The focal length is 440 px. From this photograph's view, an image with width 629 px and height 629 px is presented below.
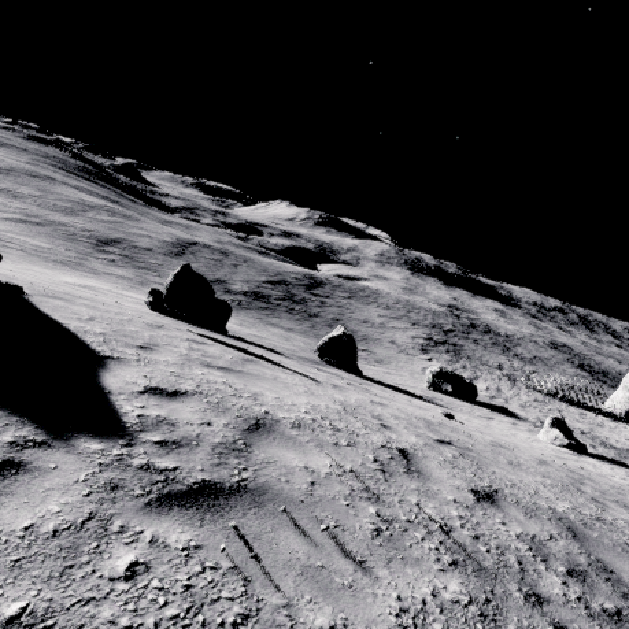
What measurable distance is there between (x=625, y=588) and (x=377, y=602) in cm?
340

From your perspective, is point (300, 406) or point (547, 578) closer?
point (547, 578)

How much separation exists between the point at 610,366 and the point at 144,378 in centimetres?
9729

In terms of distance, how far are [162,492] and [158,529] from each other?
1.33ft

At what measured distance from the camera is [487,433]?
1365cm

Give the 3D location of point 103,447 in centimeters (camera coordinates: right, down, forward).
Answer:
(-167, 104, 340)

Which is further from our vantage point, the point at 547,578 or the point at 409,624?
the point at 547,578

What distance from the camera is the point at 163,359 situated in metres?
6.46

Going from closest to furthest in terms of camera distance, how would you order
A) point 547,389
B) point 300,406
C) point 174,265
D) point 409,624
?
point 409,624 → point 300,406 → point 174,265 → point 547,389

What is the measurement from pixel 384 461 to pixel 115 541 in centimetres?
365

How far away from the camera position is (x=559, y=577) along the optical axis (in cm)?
448

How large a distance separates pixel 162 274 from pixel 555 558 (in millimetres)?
37346

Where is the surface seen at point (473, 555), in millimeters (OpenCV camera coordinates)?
(1377, 2117, 4176)

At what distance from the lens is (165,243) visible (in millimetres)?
52582

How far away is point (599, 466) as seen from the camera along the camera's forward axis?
54.3ft

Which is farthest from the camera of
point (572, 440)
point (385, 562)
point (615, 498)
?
point (572, 440)

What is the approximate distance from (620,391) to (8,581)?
54.1 meters

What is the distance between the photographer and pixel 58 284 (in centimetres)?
1524

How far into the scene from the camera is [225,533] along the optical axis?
2.98 meters

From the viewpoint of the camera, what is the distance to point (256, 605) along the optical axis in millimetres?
2526

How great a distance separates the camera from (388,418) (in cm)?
845

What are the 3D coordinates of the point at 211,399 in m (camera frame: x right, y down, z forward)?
(-1.28, 1.03, 5.35)

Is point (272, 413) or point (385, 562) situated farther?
point (272, 413)
